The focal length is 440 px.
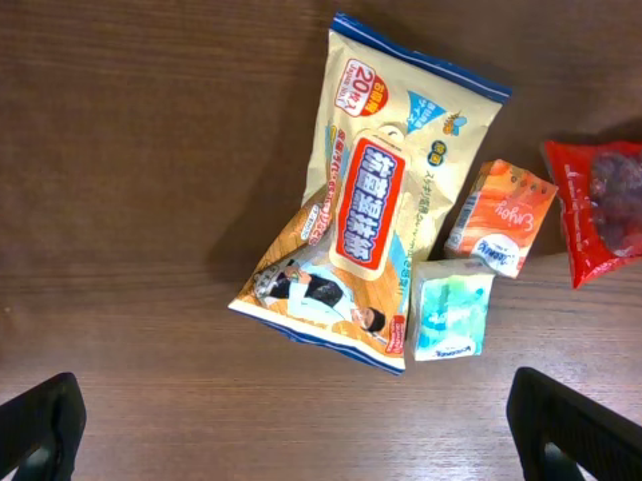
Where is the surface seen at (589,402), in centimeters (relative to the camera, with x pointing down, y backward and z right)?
(2.8, -7.7, 4.7)

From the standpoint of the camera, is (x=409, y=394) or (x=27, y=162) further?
(x=409, y=394)

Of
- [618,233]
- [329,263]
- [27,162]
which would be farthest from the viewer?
[618,233]

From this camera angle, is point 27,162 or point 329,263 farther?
point 27,162

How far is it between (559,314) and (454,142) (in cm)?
17.2

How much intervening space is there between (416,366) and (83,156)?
0.30m

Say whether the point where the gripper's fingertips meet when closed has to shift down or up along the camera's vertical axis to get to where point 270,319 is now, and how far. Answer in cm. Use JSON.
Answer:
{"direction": "down", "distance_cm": 2.1}

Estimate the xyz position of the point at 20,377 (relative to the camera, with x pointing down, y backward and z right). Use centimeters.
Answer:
(10.4, -31.4, -22.7)

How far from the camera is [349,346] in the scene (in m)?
0.31

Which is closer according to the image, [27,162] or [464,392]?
[27,162]

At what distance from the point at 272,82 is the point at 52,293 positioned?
22.6 centimetres

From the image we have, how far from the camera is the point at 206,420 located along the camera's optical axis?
336mm

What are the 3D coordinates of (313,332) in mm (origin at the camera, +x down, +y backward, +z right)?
(64, -305, -5)

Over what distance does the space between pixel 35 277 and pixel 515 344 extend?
37.9cm

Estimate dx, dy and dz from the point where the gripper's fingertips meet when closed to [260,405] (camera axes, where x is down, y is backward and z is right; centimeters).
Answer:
(9.7, -24.6, -4.3)

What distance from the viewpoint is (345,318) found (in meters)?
0.29

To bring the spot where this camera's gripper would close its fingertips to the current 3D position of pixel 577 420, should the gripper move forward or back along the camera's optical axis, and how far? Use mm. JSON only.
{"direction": "back", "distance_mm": 20}

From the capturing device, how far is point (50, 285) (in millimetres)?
311

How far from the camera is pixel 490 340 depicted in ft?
1.18

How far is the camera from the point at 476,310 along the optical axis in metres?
0.32

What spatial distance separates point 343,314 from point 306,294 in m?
0.03

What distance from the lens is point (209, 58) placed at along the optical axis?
0.31m

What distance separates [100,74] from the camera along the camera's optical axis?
0.30 metres

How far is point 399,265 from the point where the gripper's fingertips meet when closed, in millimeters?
217

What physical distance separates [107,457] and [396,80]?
0.36m

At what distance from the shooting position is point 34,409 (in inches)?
2.96

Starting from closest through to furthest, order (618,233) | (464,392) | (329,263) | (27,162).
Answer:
(329,263) < (27,162) < (618,233) < (464,392)
